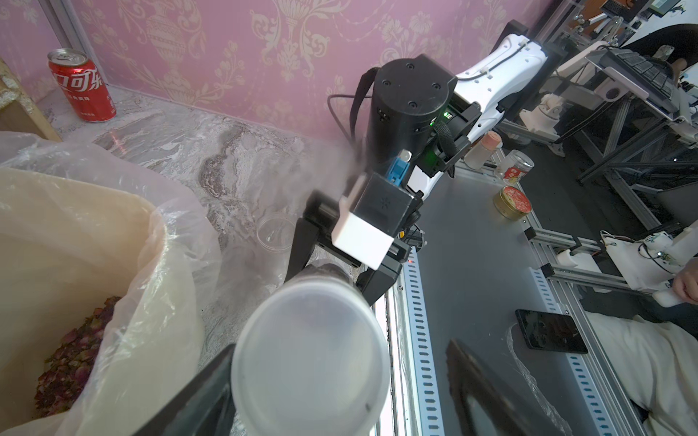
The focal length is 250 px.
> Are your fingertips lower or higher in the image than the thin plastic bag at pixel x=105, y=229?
lower
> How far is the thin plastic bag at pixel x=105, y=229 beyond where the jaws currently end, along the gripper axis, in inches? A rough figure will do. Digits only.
5
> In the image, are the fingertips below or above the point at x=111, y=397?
above
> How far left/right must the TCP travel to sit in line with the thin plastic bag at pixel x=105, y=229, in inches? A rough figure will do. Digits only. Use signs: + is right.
-8
